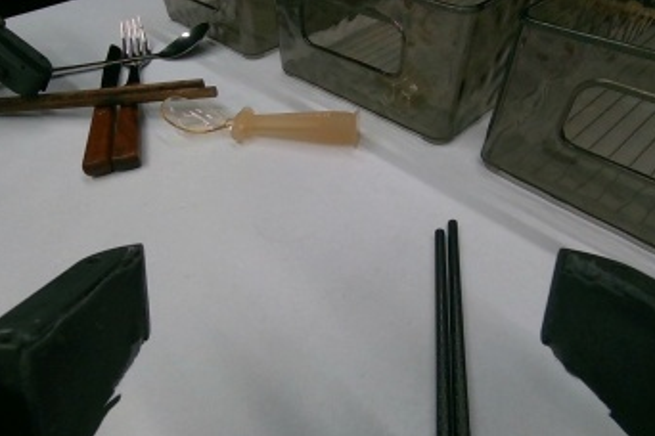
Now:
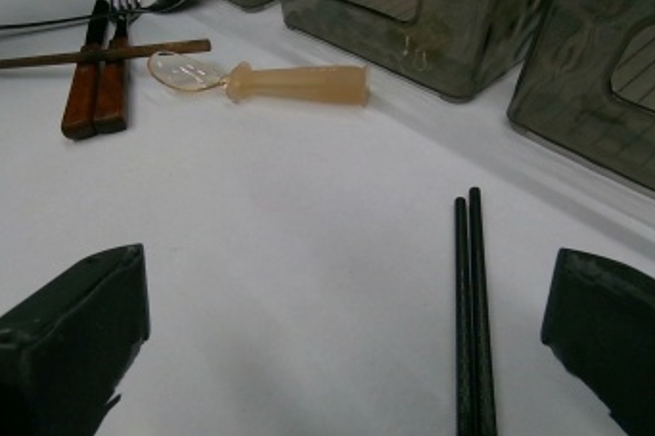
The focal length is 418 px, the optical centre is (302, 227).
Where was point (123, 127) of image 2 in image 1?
[138, 165]
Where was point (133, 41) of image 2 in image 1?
[145, 86]
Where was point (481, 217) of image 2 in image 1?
[458, 245]
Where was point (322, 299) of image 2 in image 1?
[319, 319]
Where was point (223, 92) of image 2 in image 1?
[228, 134]
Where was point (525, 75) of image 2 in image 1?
[494, 122]
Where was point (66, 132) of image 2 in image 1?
[86, 170]
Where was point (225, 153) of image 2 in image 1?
[230, 189]
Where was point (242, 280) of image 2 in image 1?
[248, 302]
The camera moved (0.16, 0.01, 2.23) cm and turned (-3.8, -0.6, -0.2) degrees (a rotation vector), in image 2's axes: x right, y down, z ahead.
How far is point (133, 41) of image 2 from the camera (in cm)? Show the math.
In image 1: (145, 86)
Lens distortion: small
Corrected for the turn = (145, 86) rotated by (3.8, 0.6, 0.2) degrees = (147, 54)
Disparity in x = 147 - 133 = 14 px
Pixels from centre = 147 - 302 = -155 px
Depth = (focal length * move right - pixels from centre * move ahead) / disparity = (418 * 0.16 - (-155) * 2.23) / 14 = (66.88 - (-345.65)) / 14 = 412.53 / 14 = 29.5 cm
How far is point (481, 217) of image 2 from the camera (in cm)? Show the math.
In image 1: (458, 245)
Lens distortion: small
Corrected for the turn = (458, 245) rotated by (3.8, 0.6, 0.2) degrees = (463, 218)
Disparity in x = 463 - 481 = -18 px
Pixels from centre = 463 - 302 = 161 px
Depth = (focal length * move right - pixels from centre * move ahead) / disparity = (418 * 0.16 - 161 * 2.23) / (-18) = (66.88 - 359.03) / (-18) = -292.15 / (-18) = 16.2 cm
